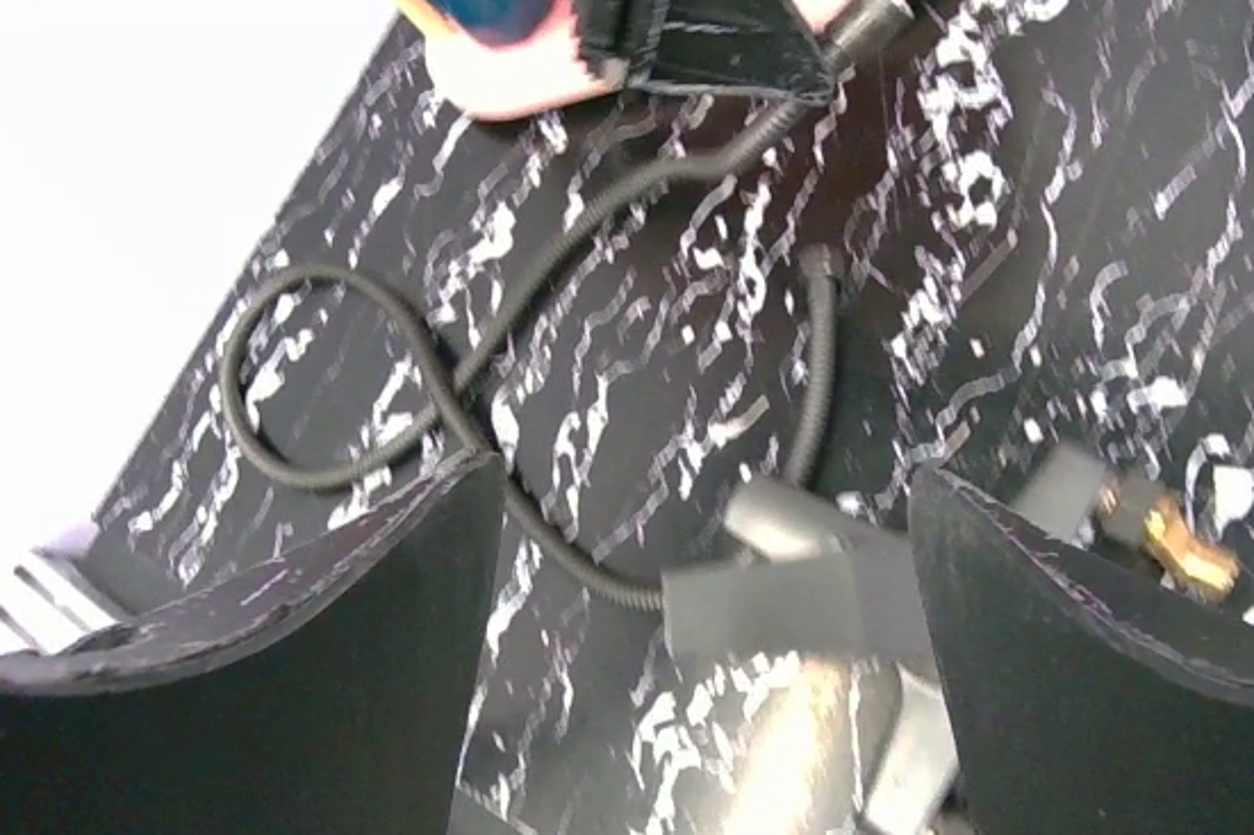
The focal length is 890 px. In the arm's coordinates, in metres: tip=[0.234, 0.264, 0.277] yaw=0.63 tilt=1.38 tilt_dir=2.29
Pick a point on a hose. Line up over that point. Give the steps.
Hose: pixel (875, 14)
Spot straight below the gripper: (985, 698)
Error right in the picture ≈ 0.020 m, ignoring height (the point only appears left of the landing spot because of the viewpoint)
Error up in the picture ≈ 0.223 m
Picture right, in the arm's axes = (cos(yaw), sin(yaw)) = (cos(0.63), sin(0.63)) = (0.808, 0.589)
Picture up, in the arm's axes = (-sin(yaw), cos(yaw)) = (-0.589, 0.808)
Move = error right × picture right + error up × picture up = 0.020 × (0.808, 0.589) + 0.223 × (-0.589, 0.808) = (-0.115, 0.192) m
Goal = tip + move = (0.234, 0.264) + (-0.115, 0.192) = (0.119, 0.456) m
Distance to move = √((-0.115)² + 0.192²) = 0.224 m
Already lined up (within 0.02 m)? 0.224 ≥ 0.02, so no
